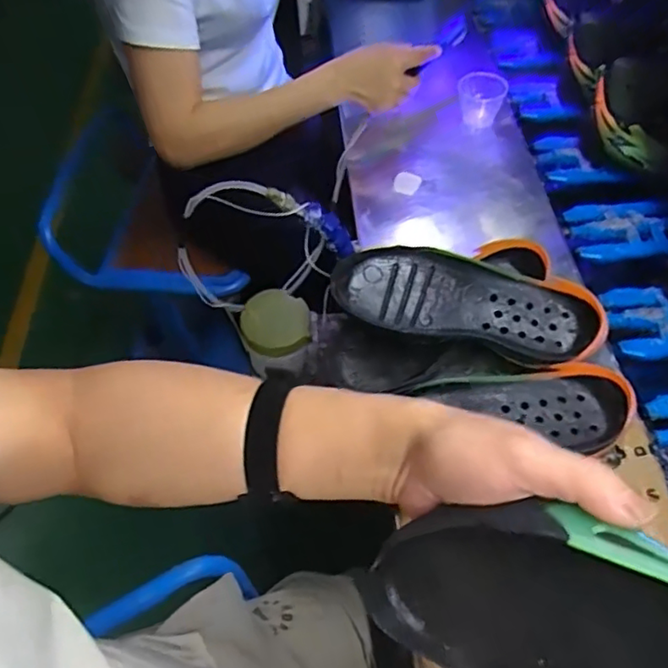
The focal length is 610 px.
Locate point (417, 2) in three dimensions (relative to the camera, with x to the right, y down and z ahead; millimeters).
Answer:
(157, -626, 1149)

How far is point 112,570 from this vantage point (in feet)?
2.102

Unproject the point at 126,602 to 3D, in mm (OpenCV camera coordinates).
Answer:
(-194, 251, 568)

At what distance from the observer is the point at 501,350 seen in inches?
22.81

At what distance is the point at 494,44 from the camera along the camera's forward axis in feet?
3.377

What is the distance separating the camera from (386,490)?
0.342 meters

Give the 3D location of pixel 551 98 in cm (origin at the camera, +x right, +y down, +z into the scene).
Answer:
(33.1, -35.8, 92.4)

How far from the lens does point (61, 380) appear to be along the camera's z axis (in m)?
0.383

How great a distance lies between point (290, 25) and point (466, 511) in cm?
122.9

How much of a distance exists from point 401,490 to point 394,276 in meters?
0.314

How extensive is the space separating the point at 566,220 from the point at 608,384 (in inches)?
12.16

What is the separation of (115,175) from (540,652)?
55.41 inches

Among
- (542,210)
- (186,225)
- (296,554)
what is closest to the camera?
(296,554)

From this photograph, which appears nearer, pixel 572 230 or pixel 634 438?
pixel 634 438

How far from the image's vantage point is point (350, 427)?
0.343m

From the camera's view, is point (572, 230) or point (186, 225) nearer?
point (572, 230)

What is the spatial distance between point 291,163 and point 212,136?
0.350ft

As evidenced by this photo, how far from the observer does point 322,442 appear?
1.155ft

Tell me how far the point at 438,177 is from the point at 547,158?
18.2 centimetres

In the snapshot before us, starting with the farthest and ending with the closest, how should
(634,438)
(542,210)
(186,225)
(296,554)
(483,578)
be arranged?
(186,225), (542,210), (296,554), (634,438), (483,578)

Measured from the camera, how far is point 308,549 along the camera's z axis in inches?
26.31

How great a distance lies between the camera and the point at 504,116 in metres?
0.837

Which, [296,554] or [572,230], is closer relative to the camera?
[296,554]
